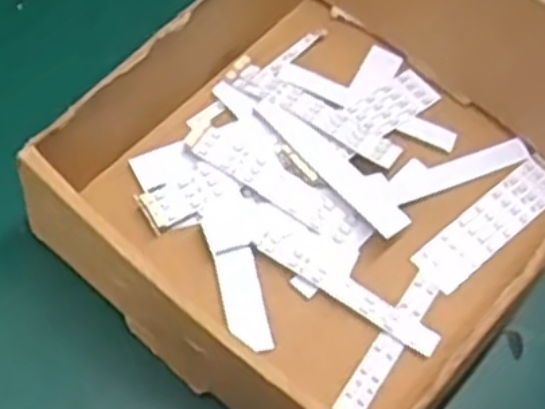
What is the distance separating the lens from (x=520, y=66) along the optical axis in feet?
1.43

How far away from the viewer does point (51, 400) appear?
1.220ft

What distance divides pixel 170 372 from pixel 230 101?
13.5 centimetres

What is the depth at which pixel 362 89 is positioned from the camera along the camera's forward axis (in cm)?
46.3

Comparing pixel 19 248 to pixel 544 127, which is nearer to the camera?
pixel 19 248

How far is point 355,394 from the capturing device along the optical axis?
1.278ft

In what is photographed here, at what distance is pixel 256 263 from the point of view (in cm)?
40.9

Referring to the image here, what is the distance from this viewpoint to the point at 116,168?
1.384 ft

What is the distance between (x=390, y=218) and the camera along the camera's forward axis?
0.42 metres

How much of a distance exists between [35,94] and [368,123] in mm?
159

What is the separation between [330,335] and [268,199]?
0.07 meters

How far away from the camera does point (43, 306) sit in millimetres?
387

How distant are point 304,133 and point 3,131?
0.459 feet

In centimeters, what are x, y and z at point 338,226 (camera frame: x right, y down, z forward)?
(2.9, 1.0, 41.7)

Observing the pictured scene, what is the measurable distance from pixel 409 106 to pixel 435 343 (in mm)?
122

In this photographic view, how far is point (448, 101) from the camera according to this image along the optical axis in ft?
1.54

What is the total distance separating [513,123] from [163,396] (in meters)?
0.21

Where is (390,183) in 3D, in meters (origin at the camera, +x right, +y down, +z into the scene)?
(0.054, -0.010, 0.433)

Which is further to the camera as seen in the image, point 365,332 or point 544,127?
point 544,127

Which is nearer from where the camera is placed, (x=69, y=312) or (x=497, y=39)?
(x=69, y=312)

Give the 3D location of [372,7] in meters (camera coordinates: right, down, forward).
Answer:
(0.049, -0.098, 0.470)
